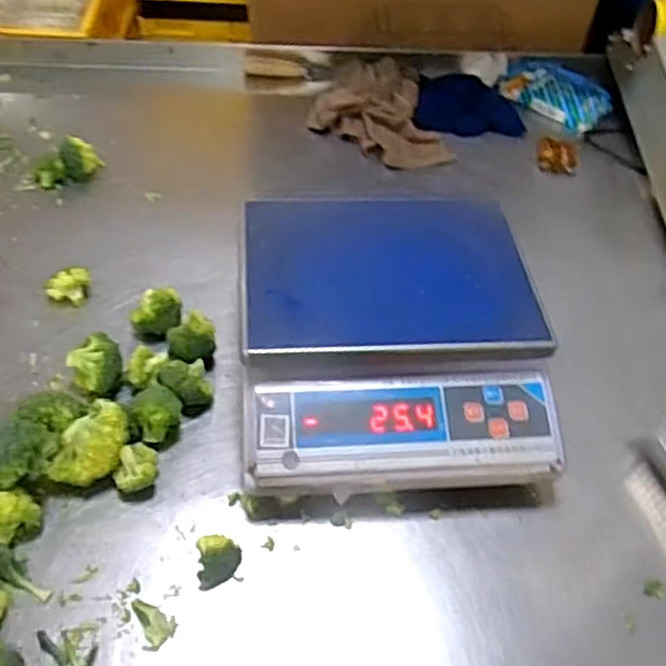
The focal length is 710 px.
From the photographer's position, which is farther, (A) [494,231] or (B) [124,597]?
(A) [494,231]

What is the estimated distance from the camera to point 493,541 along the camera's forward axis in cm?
60.4

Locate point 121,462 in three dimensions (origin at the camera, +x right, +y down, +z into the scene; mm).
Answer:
(-180, 110, 604)

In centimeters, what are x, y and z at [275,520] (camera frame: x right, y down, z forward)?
(-4.9, 16.1, 60.9)

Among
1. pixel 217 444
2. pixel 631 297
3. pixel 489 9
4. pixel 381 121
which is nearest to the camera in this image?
pixel 217 444

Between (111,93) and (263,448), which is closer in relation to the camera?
(263,448)

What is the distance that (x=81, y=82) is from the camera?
40.15 inches

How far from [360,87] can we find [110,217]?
38.2 centimetres

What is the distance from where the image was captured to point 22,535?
0.578 metres

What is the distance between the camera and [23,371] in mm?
696

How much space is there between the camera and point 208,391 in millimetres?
678

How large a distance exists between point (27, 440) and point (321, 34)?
804 mm

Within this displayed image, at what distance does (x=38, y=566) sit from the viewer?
56.6 centimetres

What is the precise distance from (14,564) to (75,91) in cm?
69.6

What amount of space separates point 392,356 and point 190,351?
20.0cm

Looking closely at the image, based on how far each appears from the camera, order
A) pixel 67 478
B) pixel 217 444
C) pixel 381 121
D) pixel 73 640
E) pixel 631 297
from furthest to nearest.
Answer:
pixel 381 121
pixel 631 297
pixel 217 444
pixel 67 478
pixel 73 640

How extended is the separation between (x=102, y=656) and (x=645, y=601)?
0.434m

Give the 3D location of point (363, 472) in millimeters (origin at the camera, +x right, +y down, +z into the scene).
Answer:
(26, 117, 596)

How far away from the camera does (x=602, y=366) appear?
776mm

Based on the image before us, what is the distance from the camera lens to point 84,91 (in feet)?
3.305

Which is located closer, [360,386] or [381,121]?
[360,386]

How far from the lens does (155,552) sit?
581 mm

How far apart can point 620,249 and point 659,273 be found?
57 millimetres
